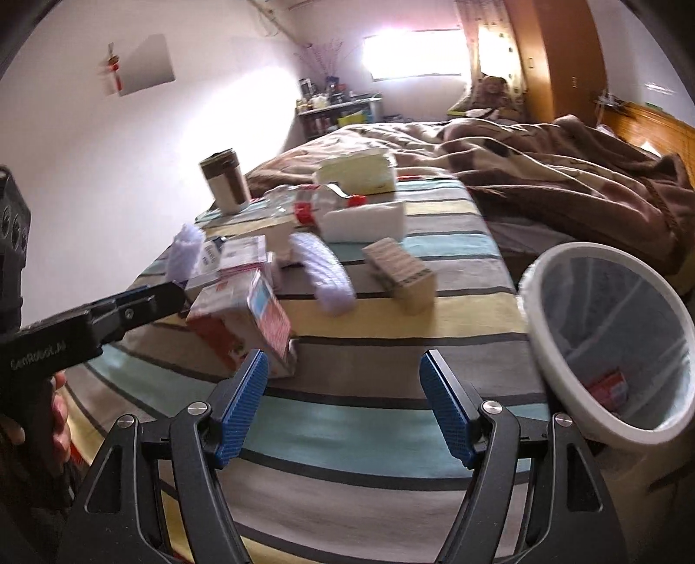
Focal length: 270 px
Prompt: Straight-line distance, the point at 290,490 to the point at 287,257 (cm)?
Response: 24 cm

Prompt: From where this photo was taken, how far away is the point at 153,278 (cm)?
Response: 38 cm

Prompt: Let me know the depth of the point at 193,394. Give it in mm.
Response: 187 mm

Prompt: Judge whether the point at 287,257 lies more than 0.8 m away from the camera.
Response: No

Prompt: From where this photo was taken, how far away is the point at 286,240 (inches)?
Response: 13 in

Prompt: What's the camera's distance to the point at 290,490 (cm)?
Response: 12 cm

